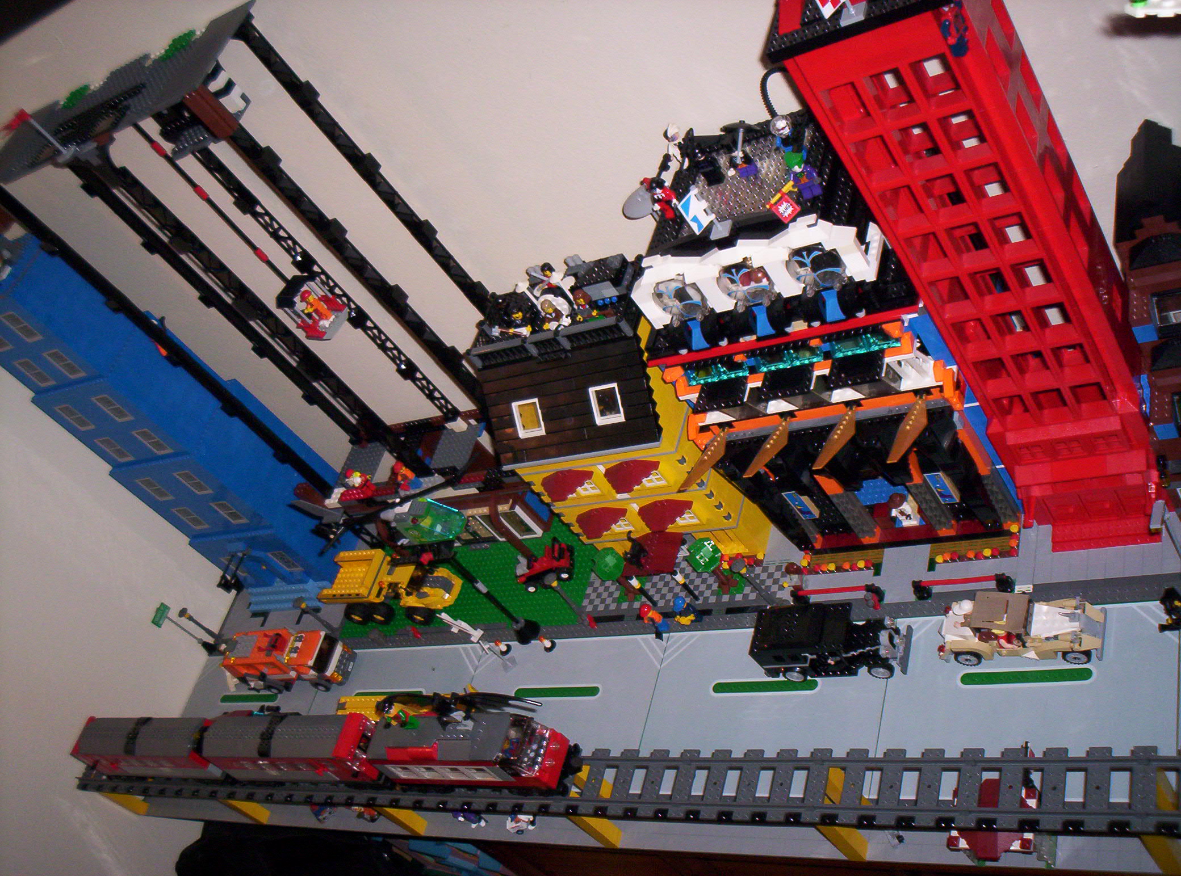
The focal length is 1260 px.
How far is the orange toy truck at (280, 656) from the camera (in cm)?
160.7
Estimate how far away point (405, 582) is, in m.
1.562
